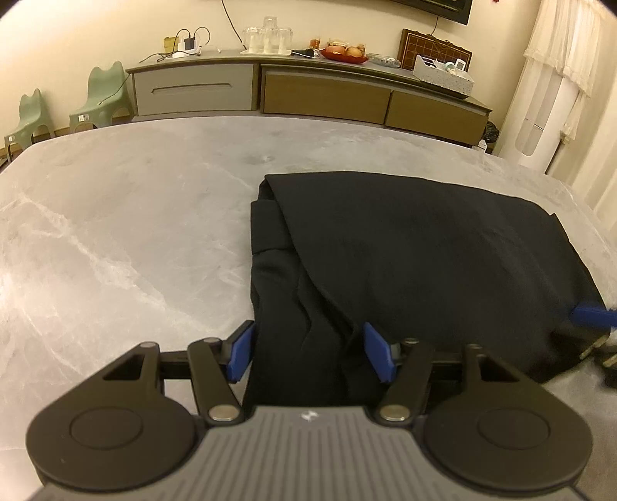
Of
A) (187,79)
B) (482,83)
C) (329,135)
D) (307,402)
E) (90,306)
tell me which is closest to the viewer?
(307,402)

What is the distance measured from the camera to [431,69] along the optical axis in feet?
3.336

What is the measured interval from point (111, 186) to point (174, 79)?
1.145 metres

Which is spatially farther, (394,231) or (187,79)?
(187,79)

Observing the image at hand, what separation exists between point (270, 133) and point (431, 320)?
333 mm

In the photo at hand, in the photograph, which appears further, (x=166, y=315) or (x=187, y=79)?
(x=187, y=79)

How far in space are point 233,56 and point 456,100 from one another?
1.071m

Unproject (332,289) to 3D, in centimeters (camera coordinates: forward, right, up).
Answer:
(17.6, 1.3, -1.6)

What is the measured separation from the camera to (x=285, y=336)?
153 millimetres

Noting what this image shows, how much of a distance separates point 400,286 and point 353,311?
0.040 meters

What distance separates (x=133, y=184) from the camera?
273mm

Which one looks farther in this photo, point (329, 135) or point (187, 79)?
point (187, 79)

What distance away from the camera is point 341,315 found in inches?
6.38

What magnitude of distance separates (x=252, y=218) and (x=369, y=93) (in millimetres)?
1174

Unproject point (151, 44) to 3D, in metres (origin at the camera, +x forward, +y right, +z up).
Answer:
(1.090, -0.902, 1.235)

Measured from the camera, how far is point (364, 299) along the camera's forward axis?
0.173 meters

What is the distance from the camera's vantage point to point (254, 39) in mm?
1030

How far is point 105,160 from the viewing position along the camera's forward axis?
30.7cm

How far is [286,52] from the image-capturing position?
107.1 cm

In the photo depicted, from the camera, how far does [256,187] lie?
0.937ft

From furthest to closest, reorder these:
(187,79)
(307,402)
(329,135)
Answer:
(187,79)
(329,135)
(307,402)

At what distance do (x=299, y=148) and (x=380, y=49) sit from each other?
141.9cm

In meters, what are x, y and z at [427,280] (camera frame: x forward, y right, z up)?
(0.188, 0.081, -0.012)
